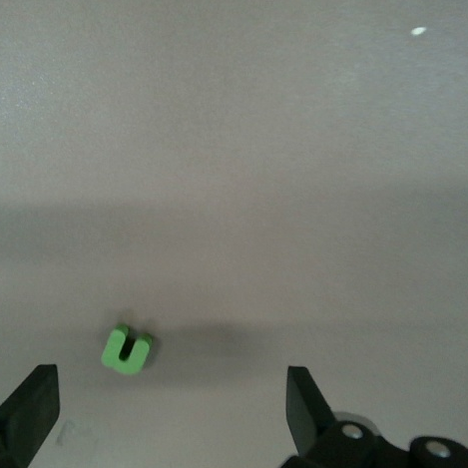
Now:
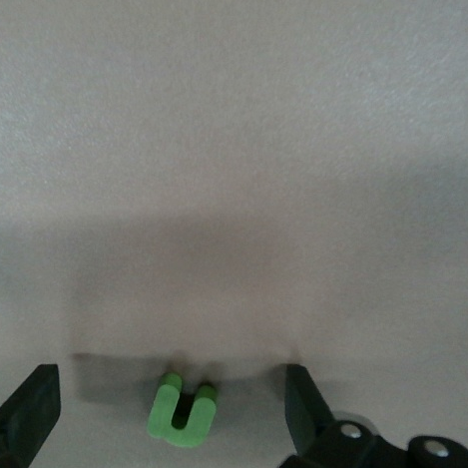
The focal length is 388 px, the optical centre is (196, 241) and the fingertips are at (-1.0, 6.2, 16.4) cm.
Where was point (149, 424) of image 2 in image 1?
[103, 357]
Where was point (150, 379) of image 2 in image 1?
[106, 326]
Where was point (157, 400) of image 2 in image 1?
[109, 341]
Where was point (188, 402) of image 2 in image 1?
[130, 343]
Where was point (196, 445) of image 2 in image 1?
[134, 373]
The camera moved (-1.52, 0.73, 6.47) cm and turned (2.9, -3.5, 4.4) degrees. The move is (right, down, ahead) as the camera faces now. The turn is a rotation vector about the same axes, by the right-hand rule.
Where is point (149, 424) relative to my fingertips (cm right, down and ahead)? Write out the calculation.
Same point in image 1: (103, 357)
Lens distortion: small
Without the rotation = (103, 357) rotated by (-2.9, 3.5, -4.4) degrees = (136, 383)
Shift in y = 383 - 424 = -41 px
Pixels from centre = 383 - 241 = 142 px
Depth = (focal length × move down - pixels from centre × move ahead) / shift = (388 × 0.73 - 142 × 6.47) / (-41) = (283.24 - 918.74) / (-41) = -635.5 / (-41) = 15.5 cm
Right of the camera = (x - centre x) × depth / focal length = (149 - 196) × 15.5 / 388 = -1.9 cm
Down from the camera = (y - centre y) × depth / focal length = (424 - 241) × 15.5 / 388 = 7.3 cm
From the fingertips = (right, down, depth) - fingertips = (-1.9, 7.3, 15.5) - (-1.0, 6.2, 16.4) = (-0.9, 1.1, -0.9) cm
Between the fingers? maybe
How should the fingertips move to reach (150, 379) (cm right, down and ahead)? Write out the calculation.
Same point in image 1: (106, 326)
Lens distortion: small
Without the rotation = (106, 326) rotated by (-2.9, 3.5, -4.4) degrees = (137, 351)
Shift in y = 351 - 379 = -28 px
Pixels from centre = 351 - 241 = 110 px
Depth = (focal length × move down - pixels from centre × move ahead) / shift = (388 × 0.73 - 110 × 6.47) / (-28) = (283.24 - 711.7) / (-28) = -428.46 / (-28) = 15.3 cm
Right of the camera = (x - centre x) × depth / focal length = (150 - 196) × 15.3 / 388 = -1.8 cm
Down from the camera = (y - centre y) × depth / focal length = (379 - 241) × 15.3 / 388 = 5.4 cm
From the fingertips = (right, down, depth) - fingertips = (-1.8, 5.4, 15.3) - (-1.0, 6.2, 16.4) = (-0.8, -0.8, -1.1) cm
Between the fingers? yes
